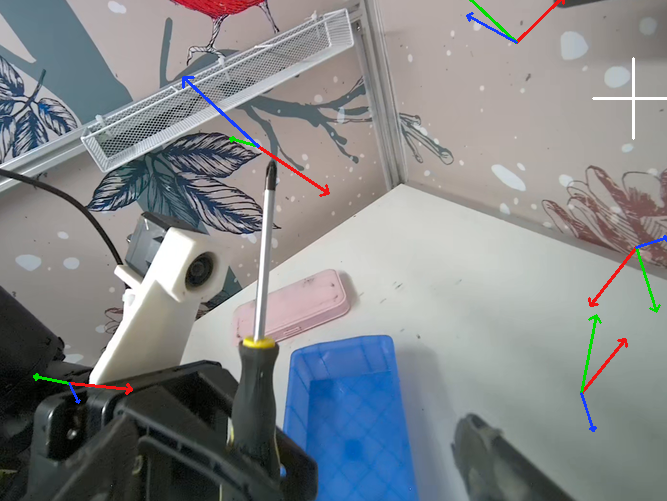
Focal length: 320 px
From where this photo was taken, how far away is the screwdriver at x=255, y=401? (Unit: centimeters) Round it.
Somewhere near 13 centimeters.

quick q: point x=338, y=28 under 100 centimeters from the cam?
Yep

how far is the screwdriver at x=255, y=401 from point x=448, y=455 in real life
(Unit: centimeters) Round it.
~30 centimeters

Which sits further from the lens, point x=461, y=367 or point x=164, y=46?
Point x=164, y=46 is the more distant one.

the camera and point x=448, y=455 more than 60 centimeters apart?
Nope

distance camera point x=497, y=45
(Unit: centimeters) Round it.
I'd estimate 51 centimeters.

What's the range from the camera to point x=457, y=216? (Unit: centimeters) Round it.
Maybe 64 centimeters.

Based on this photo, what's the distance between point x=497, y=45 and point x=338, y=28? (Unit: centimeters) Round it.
Approximately 26 centimeters.

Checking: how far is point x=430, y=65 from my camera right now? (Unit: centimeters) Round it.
Approximately 62 centimeters.

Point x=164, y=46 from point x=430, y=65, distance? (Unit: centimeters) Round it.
Approximately 47 centimeters.

